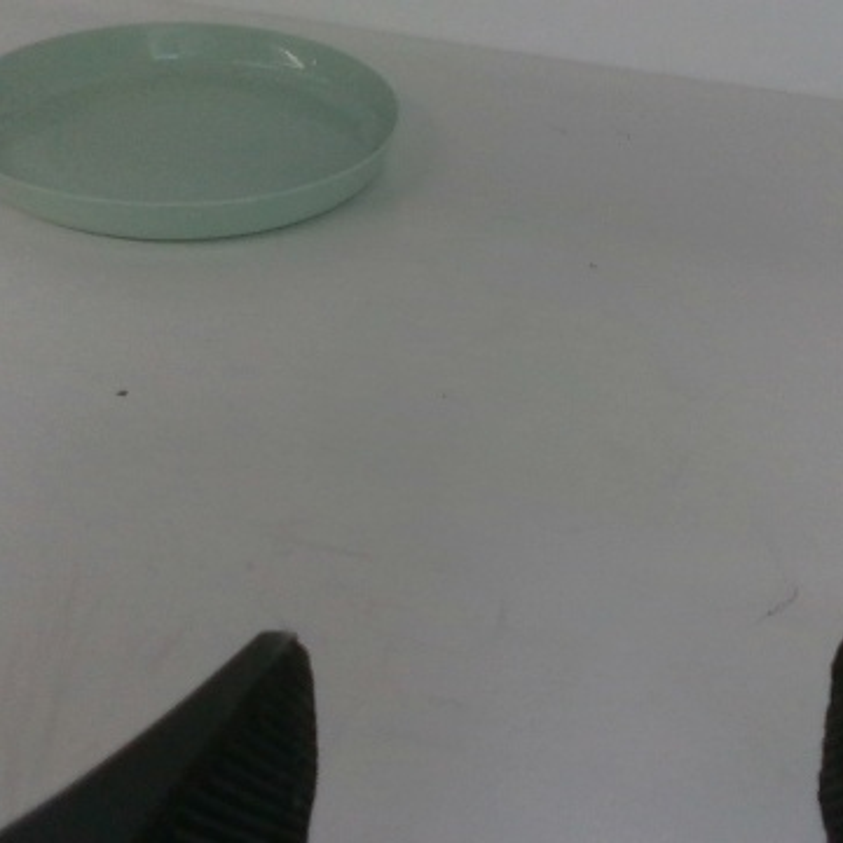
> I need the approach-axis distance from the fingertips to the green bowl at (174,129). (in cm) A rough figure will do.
39
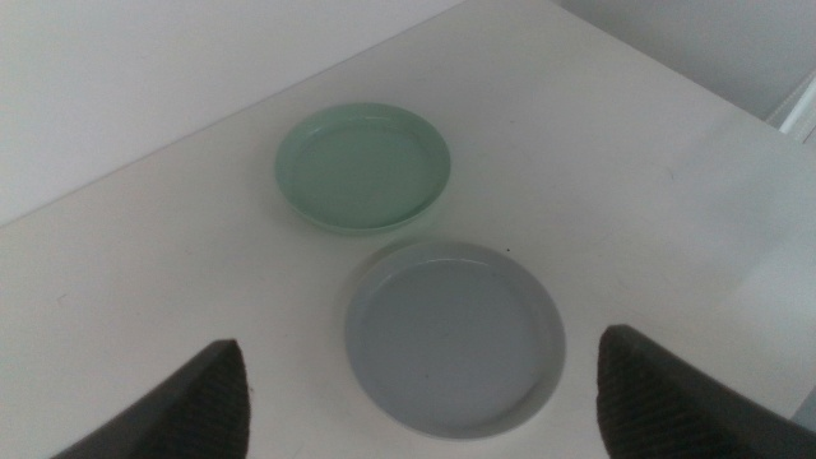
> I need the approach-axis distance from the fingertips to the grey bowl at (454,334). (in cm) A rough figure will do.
35
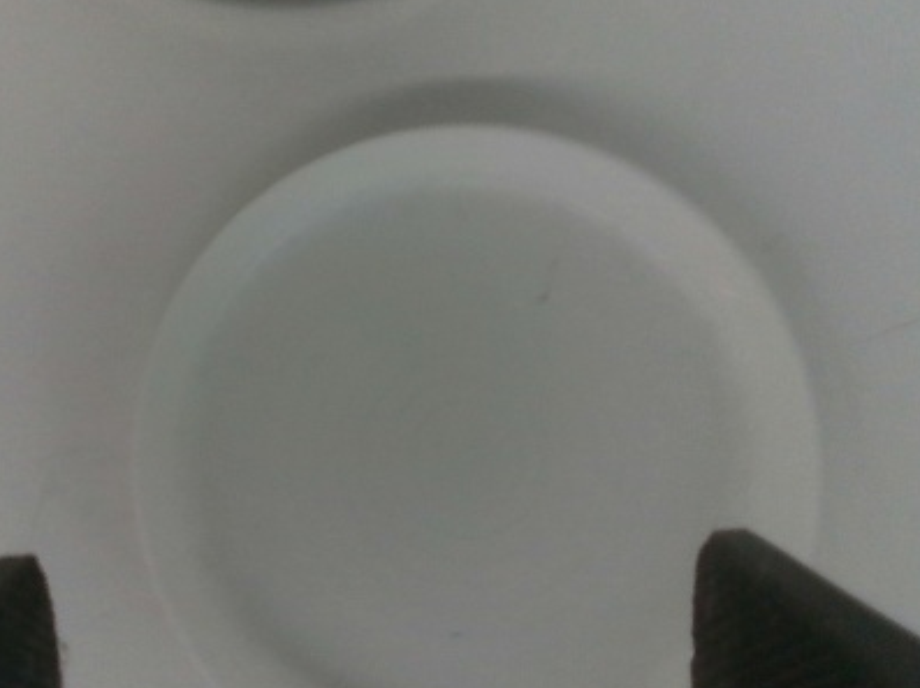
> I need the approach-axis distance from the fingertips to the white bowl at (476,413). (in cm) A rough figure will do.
18
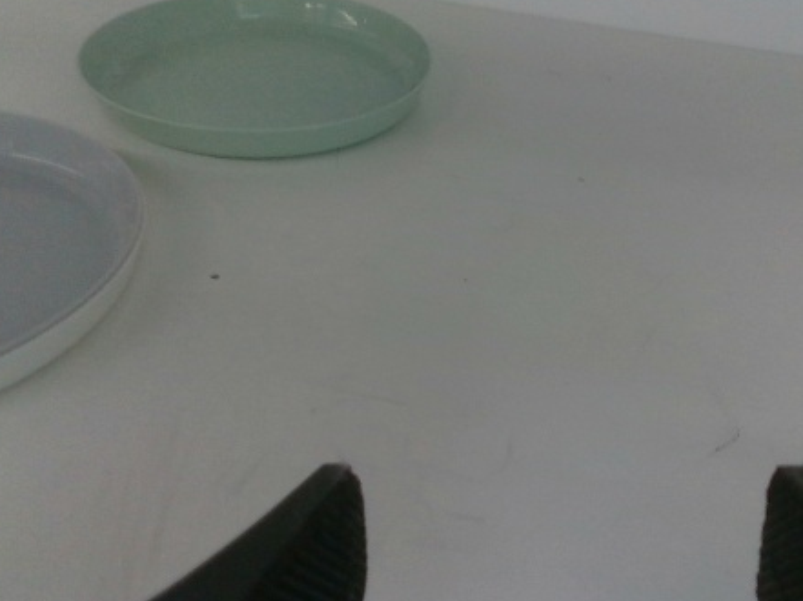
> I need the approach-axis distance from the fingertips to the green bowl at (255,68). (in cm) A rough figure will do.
39
